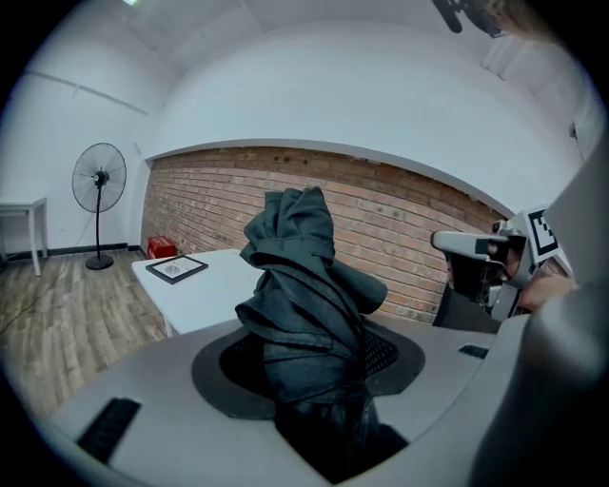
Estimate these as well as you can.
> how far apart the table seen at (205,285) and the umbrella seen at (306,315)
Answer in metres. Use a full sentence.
Going straight from the table seen at (205,285) to the umbrella seen at (306,315) covers 0.477 metres.
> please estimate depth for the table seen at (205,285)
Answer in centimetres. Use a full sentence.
The table seen at (205,285) is at a depth of 40.6 centimetres.
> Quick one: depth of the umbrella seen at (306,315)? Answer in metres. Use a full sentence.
Relative to the camera, the umbrella seen at (306,315) sits at a depth of 0.078 metres.
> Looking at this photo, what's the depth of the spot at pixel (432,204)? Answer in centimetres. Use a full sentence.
The depth of the spot at pixel (432,204) is 56.9 centimetres.
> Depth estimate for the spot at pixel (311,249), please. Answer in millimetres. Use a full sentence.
The spot at pixel (311,249) has a depth from the camera of 97 millimetres.
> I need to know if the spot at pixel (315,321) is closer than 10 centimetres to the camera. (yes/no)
Yes.
